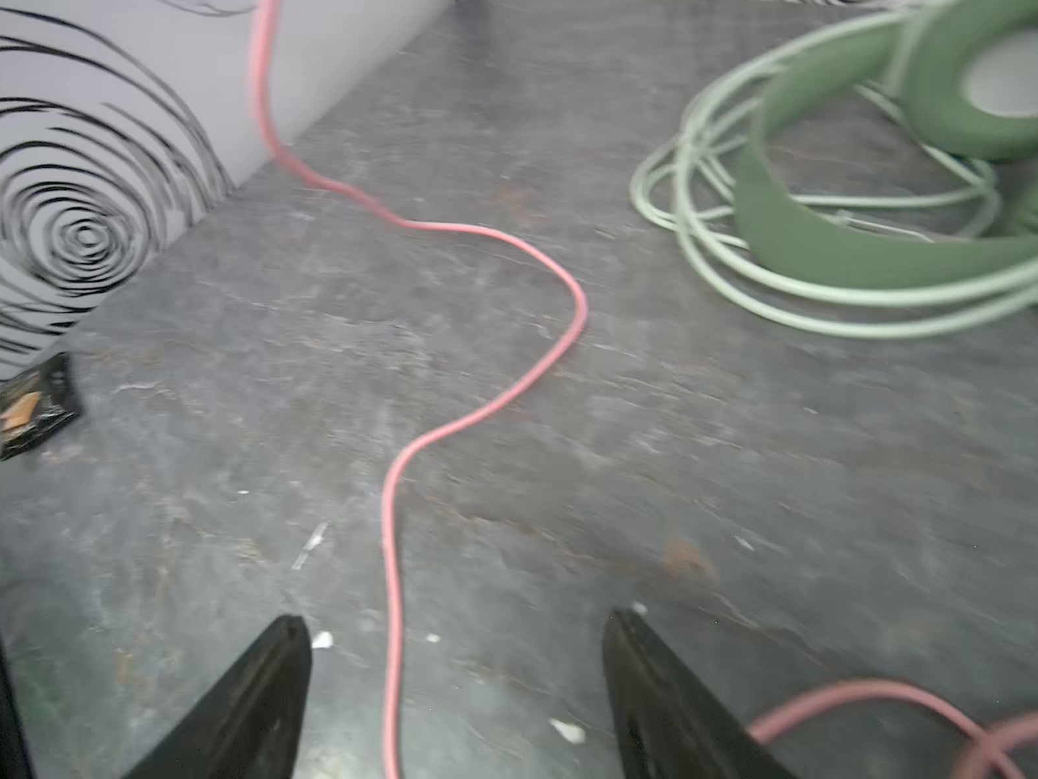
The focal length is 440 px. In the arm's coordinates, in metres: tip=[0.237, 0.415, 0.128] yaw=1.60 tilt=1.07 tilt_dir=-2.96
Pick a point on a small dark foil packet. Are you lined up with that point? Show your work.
Small dark foil packet: pixel (37, 407)
Spot straight below the gripper: (521, 660)
Offset right in the picture ≈ -0.338 m
Offset up in the picture ≈ 0.157 m
Picture right, in the arm's axes = (cos(yaw), sin(yaw)) = (cos(1.60), sin(1.60)) = (-0.029, 1.000)
Picture up, in the arm's axes = (-sin(yaw), cos(yaw)) = (-1.000, -0.029)
Move = offset right × picture right + offset up × picture up = -0.338 × (-0.029, 1.000) + 0.157 × (-1.000, -0.029) = (-0.147, -0.343) m
Target = tip + move = (0.237, 0.415) + (-0.147, -0.343) = (0.090, 0.072) m
Distance to move = √((-0.147)² + (-0.343)²) = 0.373 m
Lined up (within 0.02 m)? 0.373 ≥ 0.02, so no
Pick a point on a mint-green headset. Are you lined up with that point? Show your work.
Mint-green headset: pixel (860, 258)
Spot straight below the gripper: (521, 660)
Offset right in the picture ≈ 0.169 m
Offset up in the picture ≈ 0.137 m
Picture right, in the arm's axes = (cos(yaw), sin(yaw)) = (cos(1.60), sin(1.60)) = (-0.029, 1.000)
Picture up, in the arm's axes = (-sin(yaw), cos(yaw)) = (-1.000, -0.029)
Move = offset right × picture right + offset up × picture up = 0.169 × (-0.029, 1.000) + 0.137 × (-1.000, -0.029) = (-0.142, 0.165) m
Target = tip + move = (0.237, 0.415) + (-0.142, 0.165) = (0.095, 0.580) m
Distance to move = √((-0.142)² + 0.165²) = 0.218 m
Lined up (within 0.02 m)? 0.218 ≥ 0.02, so no
